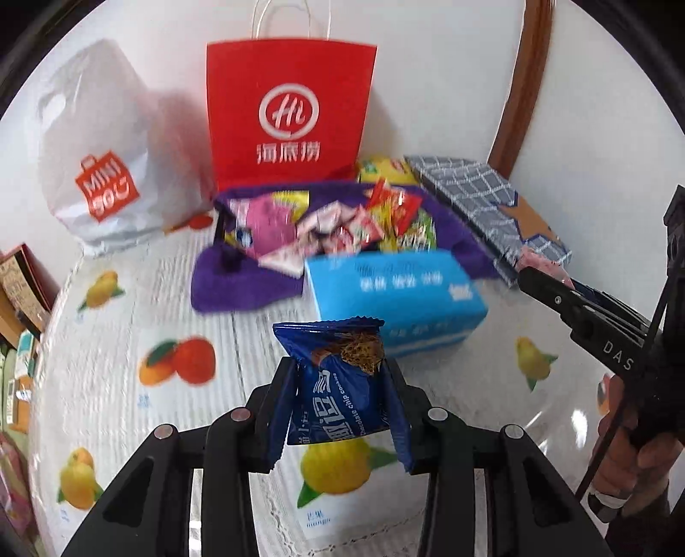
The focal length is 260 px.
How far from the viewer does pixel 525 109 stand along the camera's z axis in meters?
0.41

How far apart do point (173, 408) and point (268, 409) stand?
161mm

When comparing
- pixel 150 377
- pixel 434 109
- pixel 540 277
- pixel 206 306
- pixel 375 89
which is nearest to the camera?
pixel 540 277

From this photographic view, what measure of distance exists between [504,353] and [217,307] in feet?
1.02

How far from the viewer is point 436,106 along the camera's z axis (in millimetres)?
435

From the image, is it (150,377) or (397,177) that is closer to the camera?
(150,377)

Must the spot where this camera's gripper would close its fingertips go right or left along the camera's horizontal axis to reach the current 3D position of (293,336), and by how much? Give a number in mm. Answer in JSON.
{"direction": "left", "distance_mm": 20}

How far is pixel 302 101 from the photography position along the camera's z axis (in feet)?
0.94

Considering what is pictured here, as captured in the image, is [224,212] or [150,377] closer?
[150,377]

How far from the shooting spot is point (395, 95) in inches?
15.86

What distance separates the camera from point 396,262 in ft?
0.77

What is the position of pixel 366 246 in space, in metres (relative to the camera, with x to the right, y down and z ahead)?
(0.033, -0.060, 0.299)

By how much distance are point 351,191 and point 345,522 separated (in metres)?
0.43

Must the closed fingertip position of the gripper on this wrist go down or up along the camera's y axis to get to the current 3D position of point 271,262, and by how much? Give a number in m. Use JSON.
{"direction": "up", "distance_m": 0.064}

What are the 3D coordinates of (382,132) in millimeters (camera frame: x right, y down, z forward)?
(93, -344, 465)

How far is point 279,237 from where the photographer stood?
0.28 metres

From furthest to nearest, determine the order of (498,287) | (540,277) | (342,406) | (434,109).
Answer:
(434,109), (498,287), (540,277), (342,406)

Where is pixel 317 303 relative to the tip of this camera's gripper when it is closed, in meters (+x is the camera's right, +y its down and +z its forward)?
(-0.015, -0.030, 0.065)

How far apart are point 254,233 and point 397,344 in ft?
0.61

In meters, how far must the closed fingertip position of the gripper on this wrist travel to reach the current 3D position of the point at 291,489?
0.11

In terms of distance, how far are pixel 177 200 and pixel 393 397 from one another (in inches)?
15.09

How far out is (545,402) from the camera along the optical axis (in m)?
0.20

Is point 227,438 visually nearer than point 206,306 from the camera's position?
Yes

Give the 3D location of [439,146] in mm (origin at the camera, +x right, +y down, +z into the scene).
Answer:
(243, -362, 521)

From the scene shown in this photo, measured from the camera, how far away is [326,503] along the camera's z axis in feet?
0.47

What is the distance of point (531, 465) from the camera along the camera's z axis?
0.05 m

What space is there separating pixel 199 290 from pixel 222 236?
84 mm
